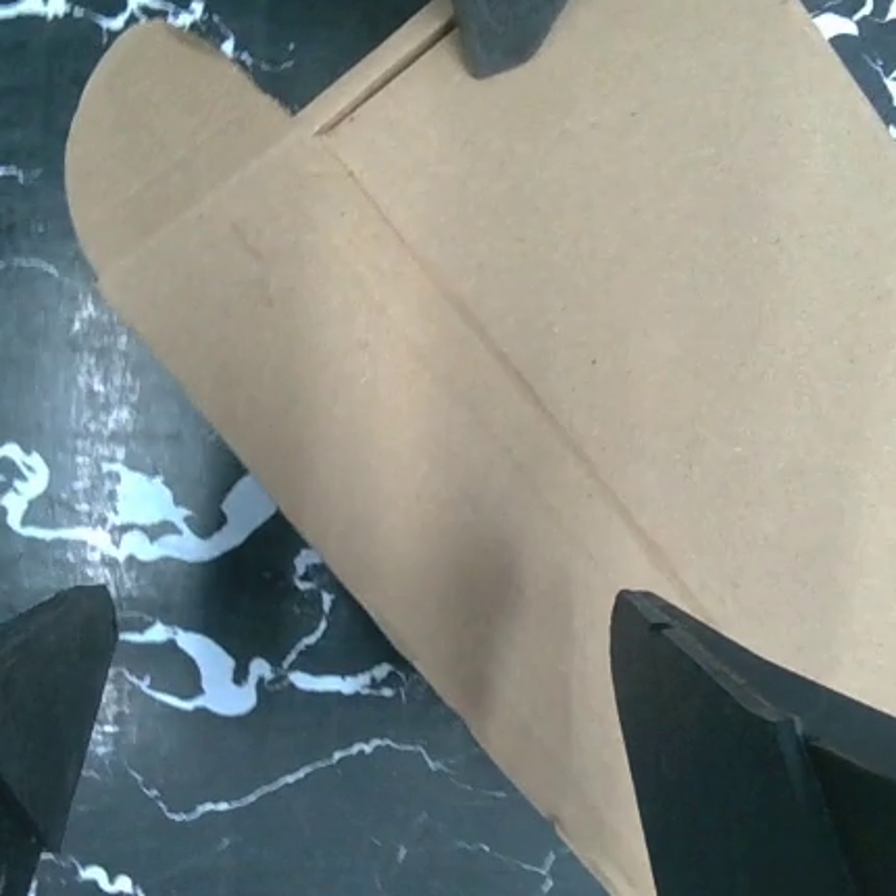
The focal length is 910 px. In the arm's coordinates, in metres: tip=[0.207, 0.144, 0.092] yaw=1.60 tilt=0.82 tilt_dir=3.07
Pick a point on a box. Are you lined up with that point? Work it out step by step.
Box: pixel (567, 311)
Going straight down, the gripper lands at: (345, 587)
Gap right in the picture ≈ 0.043 m
Gap up in the picture ≈ 0.053 m
Picture right, in the arm's axes = (cos(yaw), sin(yaw)) = (cos(1.60), sin(1.60)) = (-0.029, 1.000)
Picture up, in the arm's axes = (-sin(yaw), cos(yaw)) = (-1.000, -0.029)
Move = gap right × picture right + gap up × picture up = 0.043 × (-0.029, 1.000) + 0.053 × (-1.000, -0.029) = (-0.054, 0.041) m
Goal = tip + move = (0.207, 0.144) + (-0.054, 0.041) = (0.153, 0.185) m
Distance to move = √((-0.054)² + 0.041²) = 0.068 m
Lined up (within 0.02 m)? 0.068 ≥ 0.02, so no
